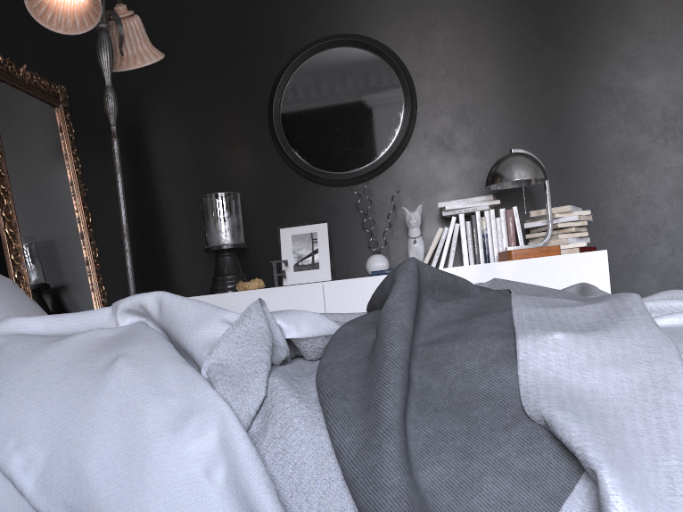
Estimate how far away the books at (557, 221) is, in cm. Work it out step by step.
Edge pixels: (524, 225), (591, 218)
Actual size ≈ 38.3 cm
Size in the image = sqrt((591 - 524)^2 + (225 - 218)^2) = 67 px
Focal length ≈ 790 px
Distance from the camera = focal length * actual size / size in the image = 790 * 38.3 / 67 = 451.6 cm
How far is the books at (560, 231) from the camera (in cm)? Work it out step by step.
Edge pixels: (525, 234), (588, 230)
Actual size ≈ 35.7 cm
Size in the image = sqrt((588 - 525)^2 + (234 - 230)^2) = 63 px
Distance from the camera = focal length * actual size / size in the image = 790 * 35.7 / 63 = 447.7 cm
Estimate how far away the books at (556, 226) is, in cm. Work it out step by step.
Edge pixels: (529, 229), (587, 226)
Actual size ≈ 33.1 cm
Size in the image = sqrt((587 - 529)^2 + (229 - 226)^2) = 58 px
Distance from the camera = focal length * actual size / size in the image = 790 * 33.1 / 58 = 450.8 cm
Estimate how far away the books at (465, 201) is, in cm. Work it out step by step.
Edge pixels: (437, 206), (498, 199)
Actual size ≈ 35.2 cm
Size in the image = sqrt((498 - 437)^2 + (206 - 199)^2) = 61 px
Distance from the camera = focal length * actual size / size in the image = 790 * 35.2 / 61 = 455.9 cm
